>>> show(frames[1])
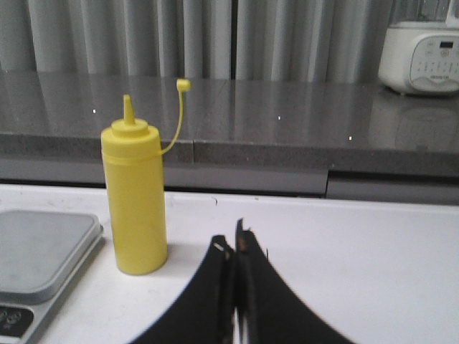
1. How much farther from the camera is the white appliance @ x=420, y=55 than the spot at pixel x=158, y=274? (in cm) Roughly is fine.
43
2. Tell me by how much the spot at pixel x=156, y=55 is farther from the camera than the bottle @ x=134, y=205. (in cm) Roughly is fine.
80
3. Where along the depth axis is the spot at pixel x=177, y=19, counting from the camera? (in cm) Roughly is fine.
113
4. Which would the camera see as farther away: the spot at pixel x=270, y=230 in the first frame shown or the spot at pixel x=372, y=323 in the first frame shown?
spot at pixel x=270, y=230 in the first frame shown
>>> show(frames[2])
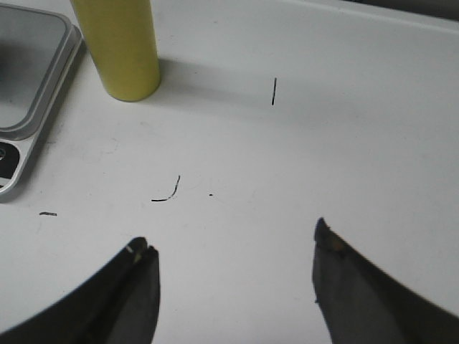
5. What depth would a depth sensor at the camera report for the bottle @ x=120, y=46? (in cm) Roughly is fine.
31
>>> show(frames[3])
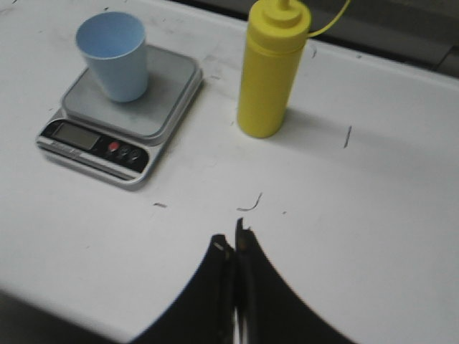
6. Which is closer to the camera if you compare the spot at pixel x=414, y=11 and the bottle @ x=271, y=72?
bottle @ x=271, y=72
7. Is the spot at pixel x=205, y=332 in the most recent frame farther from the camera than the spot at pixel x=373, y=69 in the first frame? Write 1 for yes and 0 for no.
0
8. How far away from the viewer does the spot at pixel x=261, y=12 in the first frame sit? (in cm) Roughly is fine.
109
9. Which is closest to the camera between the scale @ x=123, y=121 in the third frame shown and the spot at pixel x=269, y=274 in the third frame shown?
spot at pixel x=269, y=274 in the third frame shown
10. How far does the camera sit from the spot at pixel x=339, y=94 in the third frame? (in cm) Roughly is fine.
52
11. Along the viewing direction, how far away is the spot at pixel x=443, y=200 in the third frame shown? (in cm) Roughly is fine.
44
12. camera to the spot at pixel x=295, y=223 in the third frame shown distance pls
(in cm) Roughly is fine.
42
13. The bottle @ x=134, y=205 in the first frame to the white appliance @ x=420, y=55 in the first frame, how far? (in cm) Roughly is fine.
79
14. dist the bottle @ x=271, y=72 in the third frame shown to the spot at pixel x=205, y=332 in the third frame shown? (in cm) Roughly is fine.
34
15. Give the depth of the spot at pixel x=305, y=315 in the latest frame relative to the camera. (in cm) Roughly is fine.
7
